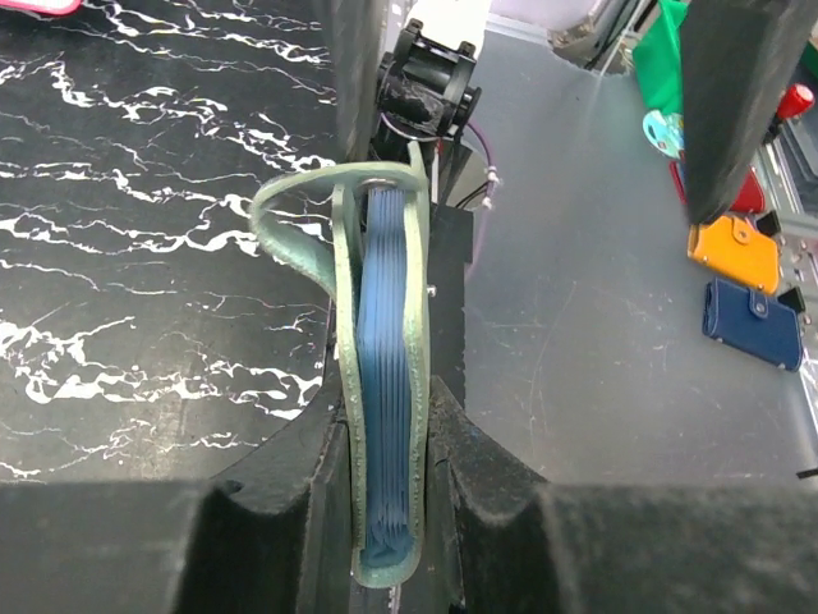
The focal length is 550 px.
**Guess the length of the card holder near 752,320. [m] Round it.**
0.11 m

**I want to know how far the card holder near 752,320 is from the camera. [m] Round it.**
0.59 m

